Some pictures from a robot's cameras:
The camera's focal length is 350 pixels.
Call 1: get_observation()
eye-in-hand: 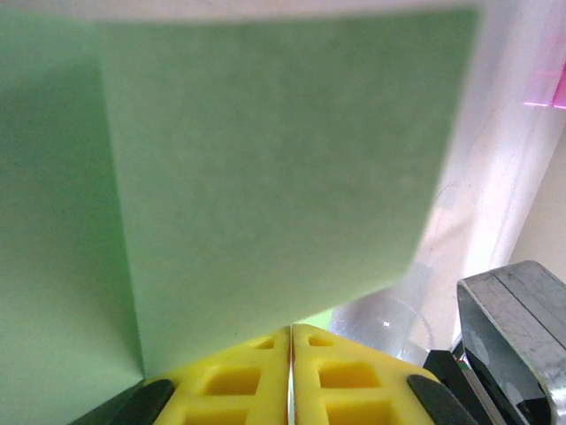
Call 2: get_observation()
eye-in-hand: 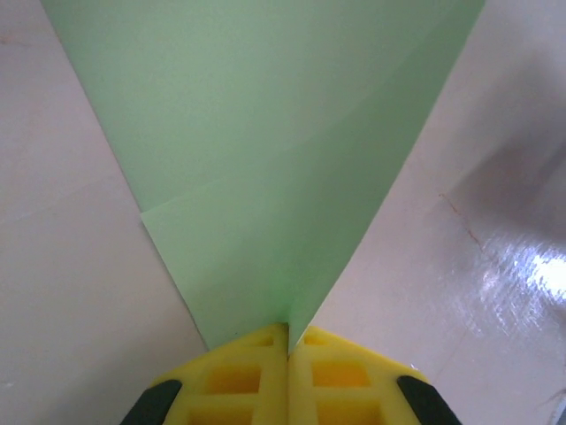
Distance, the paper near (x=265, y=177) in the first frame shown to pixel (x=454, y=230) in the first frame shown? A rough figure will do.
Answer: 17 centimeters
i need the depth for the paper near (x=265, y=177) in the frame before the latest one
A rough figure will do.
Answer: 7 centimeters
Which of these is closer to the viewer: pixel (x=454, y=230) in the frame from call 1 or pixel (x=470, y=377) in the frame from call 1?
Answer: Pixel (x=470, y=377) in the frame from call 1
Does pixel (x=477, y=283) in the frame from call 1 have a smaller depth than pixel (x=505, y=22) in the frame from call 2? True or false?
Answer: True
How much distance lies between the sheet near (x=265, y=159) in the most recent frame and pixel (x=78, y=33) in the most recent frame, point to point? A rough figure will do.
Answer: 6 centimeters
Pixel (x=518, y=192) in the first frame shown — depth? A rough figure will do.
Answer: 36 centimeters
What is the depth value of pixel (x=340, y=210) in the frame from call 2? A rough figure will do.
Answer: 12 centimeters
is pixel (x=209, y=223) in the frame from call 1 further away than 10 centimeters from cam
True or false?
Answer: False
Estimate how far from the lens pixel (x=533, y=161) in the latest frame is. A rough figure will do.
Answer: 17 centimeters
